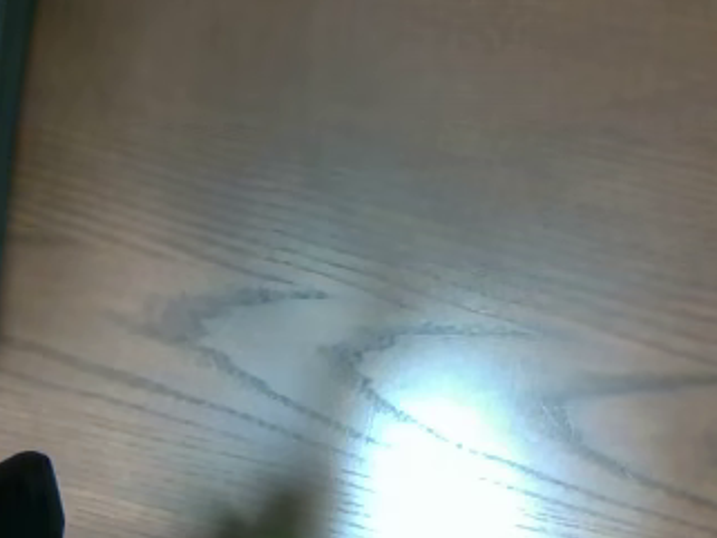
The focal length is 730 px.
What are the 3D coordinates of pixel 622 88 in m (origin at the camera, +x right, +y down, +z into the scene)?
(0.128, -0.088, 0.340)

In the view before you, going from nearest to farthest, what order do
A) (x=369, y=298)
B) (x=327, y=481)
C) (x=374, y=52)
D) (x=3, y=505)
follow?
(x=3, y=505) < (x=374, y=52) < (x=369, y=298) < (x=327, y=481)

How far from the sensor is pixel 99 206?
0.40 m

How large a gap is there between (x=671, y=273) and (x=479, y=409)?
4.82 inches

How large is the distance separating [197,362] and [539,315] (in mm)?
187

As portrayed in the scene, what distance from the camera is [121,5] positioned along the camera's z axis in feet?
1.21

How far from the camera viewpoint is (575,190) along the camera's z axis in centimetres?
35.5

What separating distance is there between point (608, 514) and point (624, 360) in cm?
8.9

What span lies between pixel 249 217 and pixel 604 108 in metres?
0.19

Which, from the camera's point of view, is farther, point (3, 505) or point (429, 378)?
point (429, 378)

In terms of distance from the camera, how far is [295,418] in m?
0.41

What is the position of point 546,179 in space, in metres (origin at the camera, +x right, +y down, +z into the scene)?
(0.094, -0.045, 0.356)

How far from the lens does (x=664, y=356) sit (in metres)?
0.37

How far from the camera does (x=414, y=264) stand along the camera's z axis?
0.38m

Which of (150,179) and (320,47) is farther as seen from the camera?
(150,179)

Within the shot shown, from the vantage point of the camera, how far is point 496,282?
372mm

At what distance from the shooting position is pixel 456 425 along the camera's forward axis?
39.3 centimetres

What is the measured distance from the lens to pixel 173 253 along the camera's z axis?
1.297ft

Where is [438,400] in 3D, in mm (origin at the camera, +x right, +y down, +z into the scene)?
(44, 70, 391)

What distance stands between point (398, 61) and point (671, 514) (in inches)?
11.04

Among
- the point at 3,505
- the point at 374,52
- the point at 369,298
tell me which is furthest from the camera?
the point at 369,298

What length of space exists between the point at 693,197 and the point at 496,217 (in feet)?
0.32

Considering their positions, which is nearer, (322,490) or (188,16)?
(188,16)
